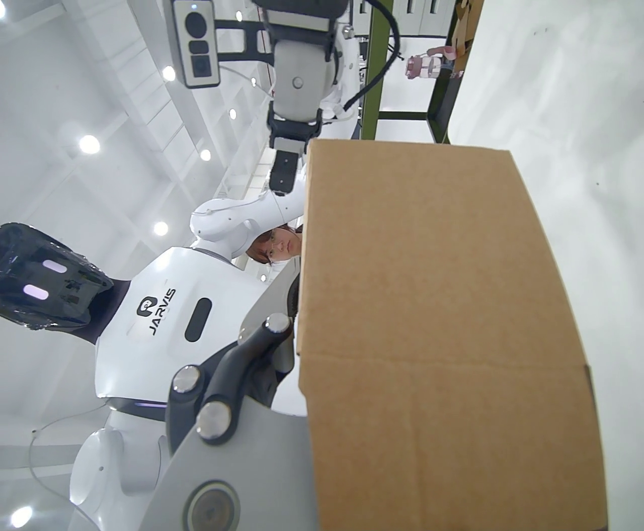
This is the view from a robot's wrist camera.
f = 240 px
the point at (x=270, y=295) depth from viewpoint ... 10.0 cm
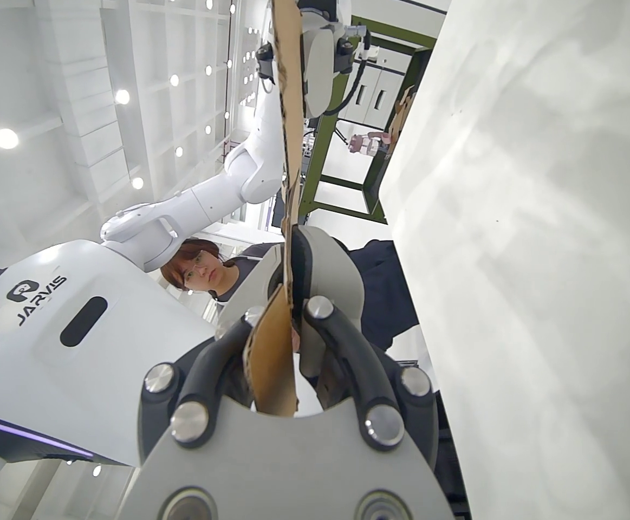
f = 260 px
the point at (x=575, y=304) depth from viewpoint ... 18.6 cm
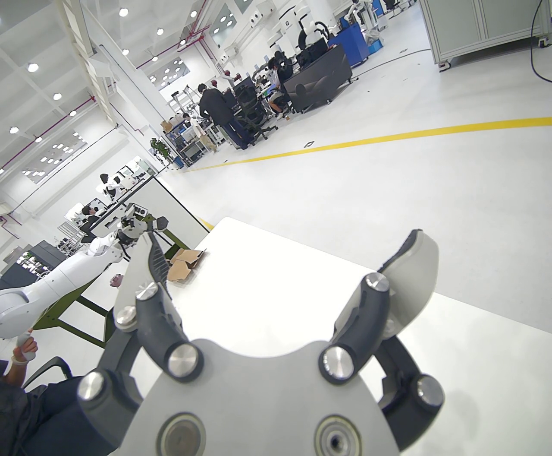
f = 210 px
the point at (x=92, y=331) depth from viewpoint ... 220.4 cm
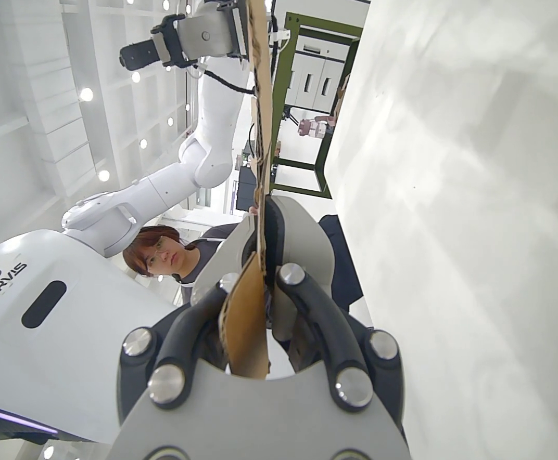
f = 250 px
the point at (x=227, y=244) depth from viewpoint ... 10.6 cm
